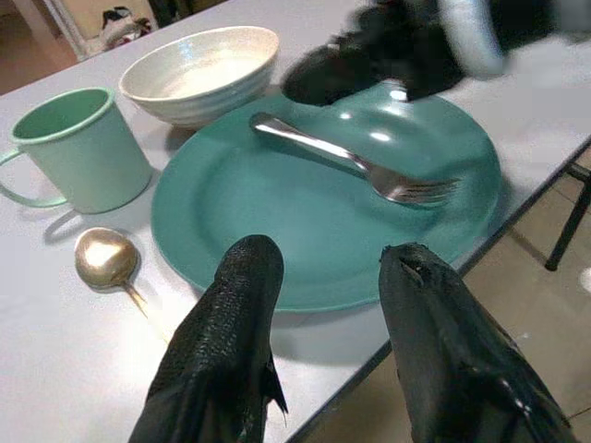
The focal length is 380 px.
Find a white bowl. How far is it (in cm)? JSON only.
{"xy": [199, 70], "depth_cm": 40.6}
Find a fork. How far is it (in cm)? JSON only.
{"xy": [355, 161], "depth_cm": 27.5}
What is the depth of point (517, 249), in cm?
94.4
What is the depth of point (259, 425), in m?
0.071
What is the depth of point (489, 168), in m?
0.228
